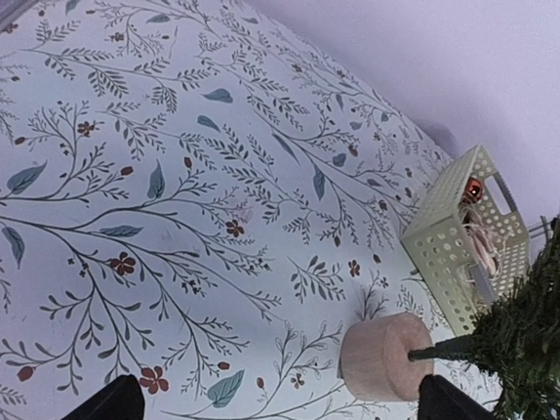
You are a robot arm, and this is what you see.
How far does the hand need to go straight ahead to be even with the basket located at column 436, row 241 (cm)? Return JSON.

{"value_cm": 24.5}

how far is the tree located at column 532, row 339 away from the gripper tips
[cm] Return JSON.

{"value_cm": 13.1}

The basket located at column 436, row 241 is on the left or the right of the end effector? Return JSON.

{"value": "right"}

